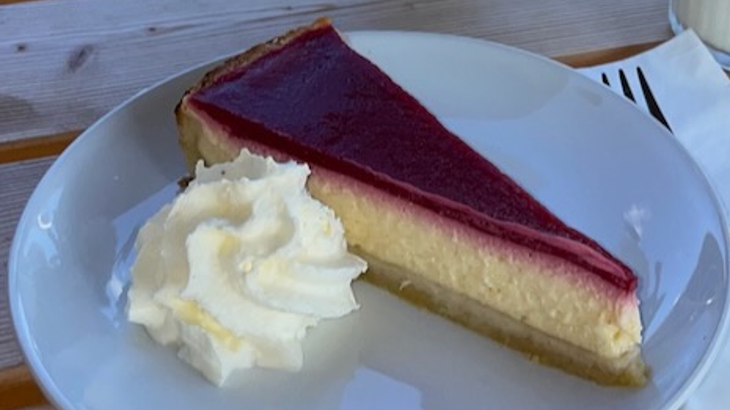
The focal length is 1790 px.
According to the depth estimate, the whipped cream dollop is 48 cm from the camera.
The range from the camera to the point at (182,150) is 53 cm.
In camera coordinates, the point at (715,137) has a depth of 57 cm.
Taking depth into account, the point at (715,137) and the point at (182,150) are 17 cm apart.
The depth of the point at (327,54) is 55 cm.
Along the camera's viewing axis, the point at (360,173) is 51 cm out.
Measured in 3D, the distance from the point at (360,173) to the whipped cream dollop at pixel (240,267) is 5 cm.
